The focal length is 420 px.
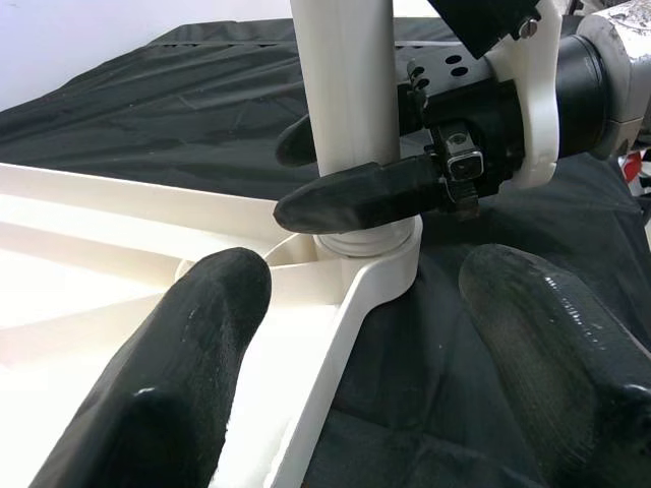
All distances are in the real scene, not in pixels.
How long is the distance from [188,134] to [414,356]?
26.9 centimetres

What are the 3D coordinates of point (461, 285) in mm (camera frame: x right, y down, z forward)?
(33, 11, 103)

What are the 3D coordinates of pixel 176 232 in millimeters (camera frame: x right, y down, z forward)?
(-83, -6, 223)

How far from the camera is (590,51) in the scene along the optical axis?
0.489 feet

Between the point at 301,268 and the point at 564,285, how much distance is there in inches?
4.88

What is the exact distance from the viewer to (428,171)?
153 millimetres

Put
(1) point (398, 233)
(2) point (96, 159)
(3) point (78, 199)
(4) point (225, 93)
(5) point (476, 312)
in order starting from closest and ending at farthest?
(5) point (476, 312) → (1) point (398, 233) → (3) point (78, 199) → (2) point (96, 159) → (4) point (225, 93)

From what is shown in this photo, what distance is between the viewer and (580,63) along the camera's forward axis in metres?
0.15

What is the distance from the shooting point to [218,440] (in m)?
0.07

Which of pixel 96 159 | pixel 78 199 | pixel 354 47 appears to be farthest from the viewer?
pixel 96 159

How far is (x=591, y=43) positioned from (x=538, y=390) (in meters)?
0.14

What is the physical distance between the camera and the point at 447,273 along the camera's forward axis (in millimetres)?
206

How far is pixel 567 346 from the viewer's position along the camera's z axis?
63mm

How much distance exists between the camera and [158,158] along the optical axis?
32.3 centimetres

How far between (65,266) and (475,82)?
23.3cm

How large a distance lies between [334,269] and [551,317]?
0.12m

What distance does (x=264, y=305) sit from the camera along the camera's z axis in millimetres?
100

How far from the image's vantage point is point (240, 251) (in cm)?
9.8

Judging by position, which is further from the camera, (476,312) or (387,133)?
(387,133)

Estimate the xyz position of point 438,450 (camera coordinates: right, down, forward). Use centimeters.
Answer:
(3.9, 7.5, 14.9)

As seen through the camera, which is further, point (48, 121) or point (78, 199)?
point (48, 121)

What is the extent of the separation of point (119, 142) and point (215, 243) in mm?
206

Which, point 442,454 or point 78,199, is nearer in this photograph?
point 442,454
